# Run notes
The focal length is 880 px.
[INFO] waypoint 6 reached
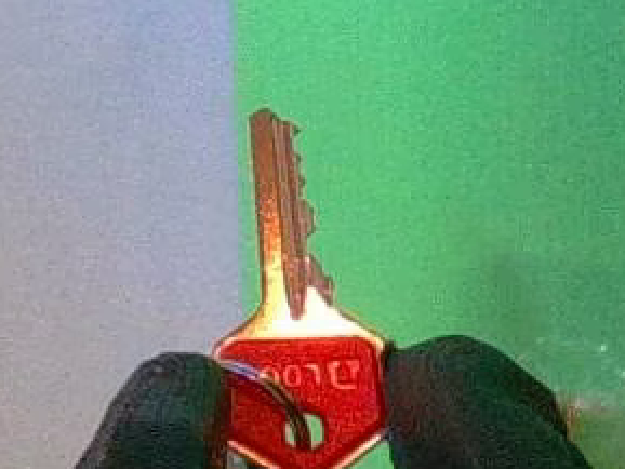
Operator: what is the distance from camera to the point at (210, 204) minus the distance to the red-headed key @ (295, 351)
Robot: about 13.0 centimetres
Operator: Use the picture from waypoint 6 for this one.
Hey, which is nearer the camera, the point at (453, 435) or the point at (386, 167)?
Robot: the point at (453, 435)
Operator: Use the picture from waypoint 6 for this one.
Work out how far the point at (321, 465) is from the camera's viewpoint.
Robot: about 10.5 centimetres
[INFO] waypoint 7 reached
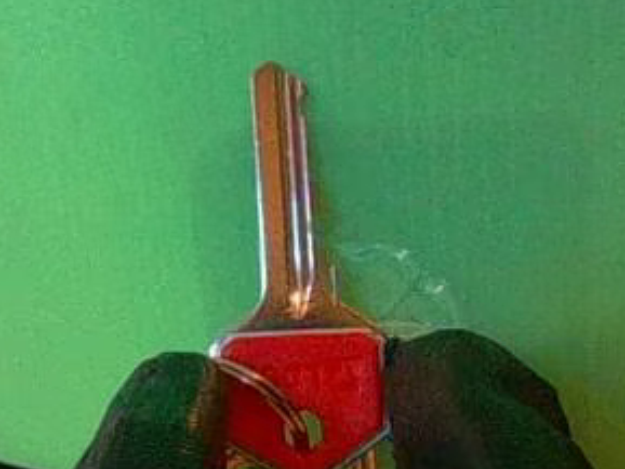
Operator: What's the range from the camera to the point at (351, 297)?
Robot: about 11.2 centimetres
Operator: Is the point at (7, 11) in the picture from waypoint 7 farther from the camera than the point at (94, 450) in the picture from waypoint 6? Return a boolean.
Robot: true
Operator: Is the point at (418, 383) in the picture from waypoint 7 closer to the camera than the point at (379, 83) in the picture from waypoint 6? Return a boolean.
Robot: true
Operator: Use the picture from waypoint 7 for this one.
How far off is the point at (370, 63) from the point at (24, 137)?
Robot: about 5.9 centimetres
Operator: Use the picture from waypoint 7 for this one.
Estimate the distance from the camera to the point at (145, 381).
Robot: about 9.5 centimetres
